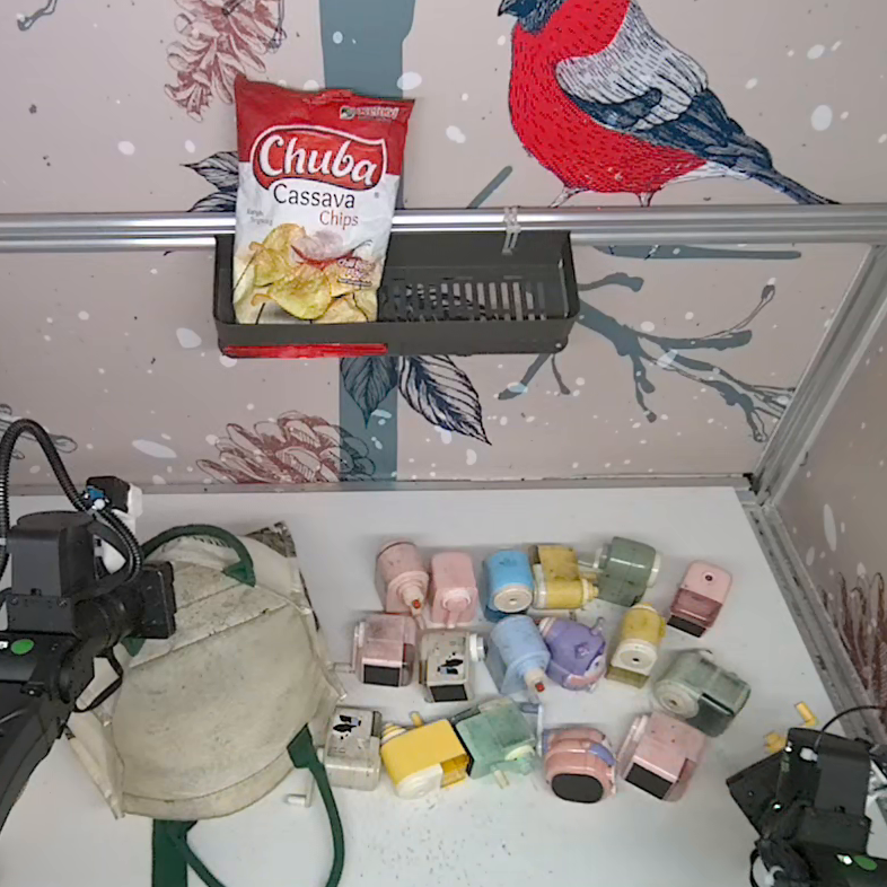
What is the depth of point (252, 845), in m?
0.885
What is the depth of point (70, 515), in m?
0.660
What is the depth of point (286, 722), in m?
0.972
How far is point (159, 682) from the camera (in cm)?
102.5
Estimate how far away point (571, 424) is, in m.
1.206
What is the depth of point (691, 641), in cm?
105.5
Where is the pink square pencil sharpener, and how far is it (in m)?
(699, 595), 1.031 m
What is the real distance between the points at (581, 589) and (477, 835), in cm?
35.3
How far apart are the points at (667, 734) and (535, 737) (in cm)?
14.5
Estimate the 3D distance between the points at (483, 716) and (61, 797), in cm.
48.8
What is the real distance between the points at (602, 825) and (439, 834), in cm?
18.2
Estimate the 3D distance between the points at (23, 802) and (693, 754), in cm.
75.2
